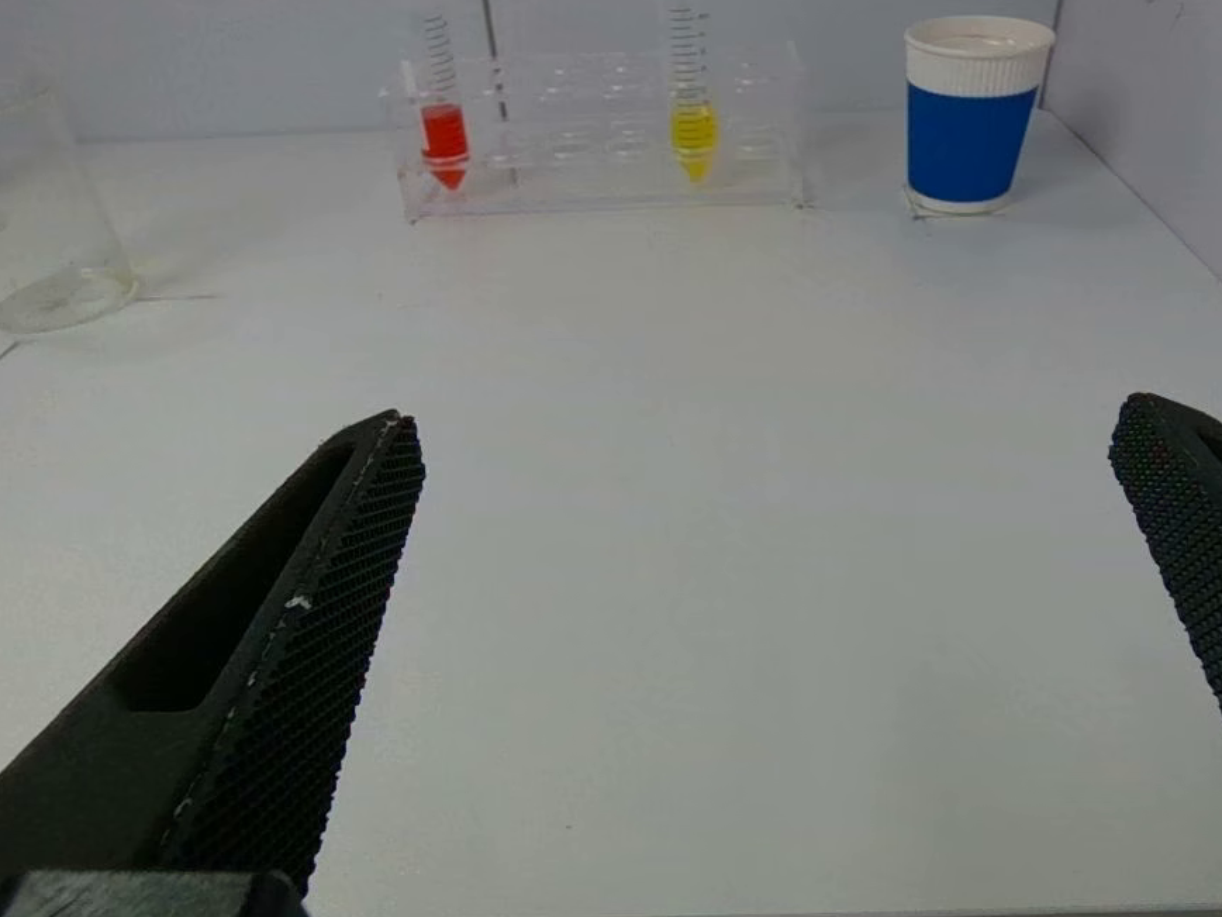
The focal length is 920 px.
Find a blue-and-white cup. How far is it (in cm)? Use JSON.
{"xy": [974, 54], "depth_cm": 45.8}
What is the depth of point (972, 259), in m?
0.478
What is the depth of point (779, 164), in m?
0.577
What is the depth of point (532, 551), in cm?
31.7
